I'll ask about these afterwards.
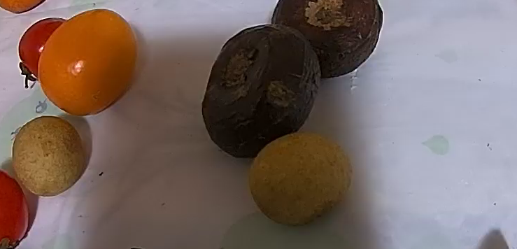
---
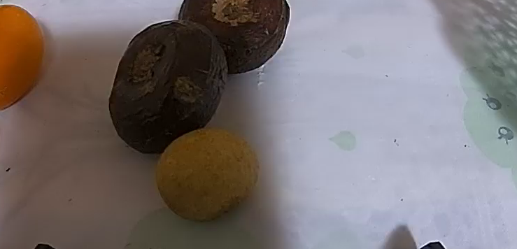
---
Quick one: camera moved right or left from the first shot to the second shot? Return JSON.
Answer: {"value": "right"}
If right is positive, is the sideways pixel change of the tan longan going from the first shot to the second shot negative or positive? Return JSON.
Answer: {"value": "negative"}
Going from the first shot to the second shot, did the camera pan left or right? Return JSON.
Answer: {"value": "right"}
